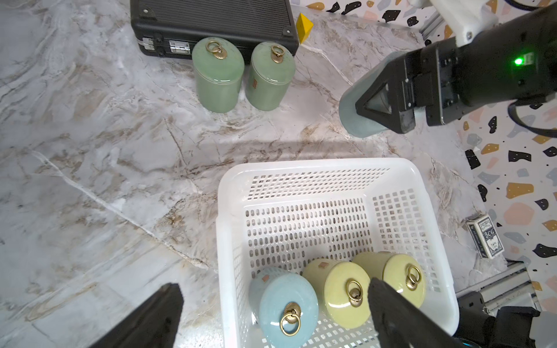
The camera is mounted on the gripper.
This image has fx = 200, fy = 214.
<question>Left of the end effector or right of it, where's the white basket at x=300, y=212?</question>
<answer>right</answer>
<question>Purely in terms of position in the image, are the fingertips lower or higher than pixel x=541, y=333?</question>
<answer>higher</answer>
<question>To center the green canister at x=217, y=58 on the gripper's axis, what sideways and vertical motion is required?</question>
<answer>left by 8.7 cm, up by 10.9 cm</answer>
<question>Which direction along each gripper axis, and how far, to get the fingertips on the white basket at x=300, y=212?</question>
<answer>right by 4.8 cm, down by 12.9 cm, forward by 24.3 cm</answer>
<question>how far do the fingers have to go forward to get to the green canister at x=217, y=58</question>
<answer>27.8 cm</answer>
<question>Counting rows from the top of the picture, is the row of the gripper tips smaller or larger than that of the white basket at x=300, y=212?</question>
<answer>larger</answer>
